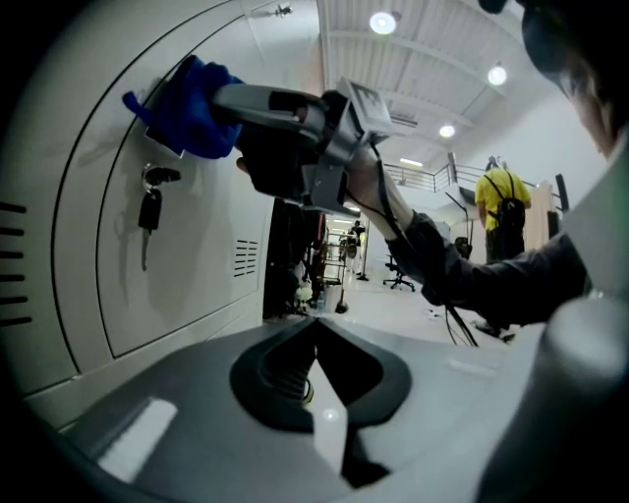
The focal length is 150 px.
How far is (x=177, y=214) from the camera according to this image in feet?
0.370

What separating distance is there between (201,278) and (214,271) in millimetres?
23

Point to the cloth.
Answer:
(187,107)

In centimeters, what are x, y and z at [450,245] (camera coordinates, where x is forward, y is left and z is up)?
(20.0, -23.1, 0.9)

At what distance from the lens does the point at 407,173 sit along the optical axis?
3819mm

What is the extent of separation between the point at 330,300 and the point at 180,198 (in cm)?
133.5

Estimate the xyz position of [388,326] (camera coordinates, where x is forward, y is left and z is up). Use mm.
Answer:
(1116, -638, -657)

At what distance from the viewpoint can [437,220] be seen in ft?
11.374

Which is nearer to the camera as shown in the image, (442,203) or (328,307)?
(328,307)

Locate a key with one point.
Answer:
[149, 208]

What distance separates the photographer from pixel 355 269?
10.940 ft

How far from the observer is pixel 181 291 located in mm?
119

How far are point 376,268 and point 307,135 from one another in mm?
3429

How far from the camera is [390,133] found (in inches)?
5.35

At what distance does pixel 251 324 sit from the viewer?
0.272m

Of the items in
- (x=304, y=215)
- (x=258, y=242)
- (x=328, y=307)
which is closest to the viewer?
(x=258, y=242)

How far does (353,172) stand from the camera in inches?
5.95

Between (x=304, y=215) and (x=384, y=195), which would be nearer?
(x=384, y=195)

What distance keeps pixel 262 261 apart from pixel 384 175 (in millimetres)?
276
